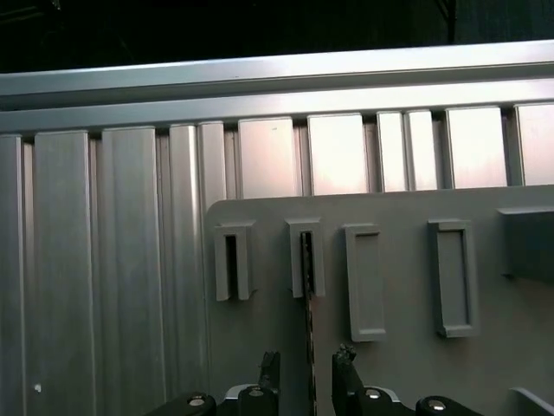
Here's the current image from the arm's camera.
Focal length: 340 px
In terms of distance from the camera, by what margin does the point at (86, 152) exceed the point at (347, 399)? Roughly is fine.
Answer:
0.08 metres
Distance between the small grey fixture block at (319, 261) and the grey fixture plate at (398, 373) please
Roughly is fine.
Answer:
0.08 metres
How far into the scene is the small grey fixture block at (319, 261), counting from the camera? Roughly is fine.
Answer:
0.17 metres
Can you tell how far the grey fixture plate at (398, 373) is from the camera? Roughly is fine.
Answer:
0.18 metres
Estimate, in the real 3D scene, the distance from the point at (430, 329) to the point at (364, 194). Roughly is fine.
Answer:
0.08 metres
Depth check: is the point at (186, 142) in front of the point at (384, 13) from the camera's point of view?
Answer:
yes
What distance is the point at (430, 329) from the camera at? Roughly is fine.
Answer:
0.18 metres
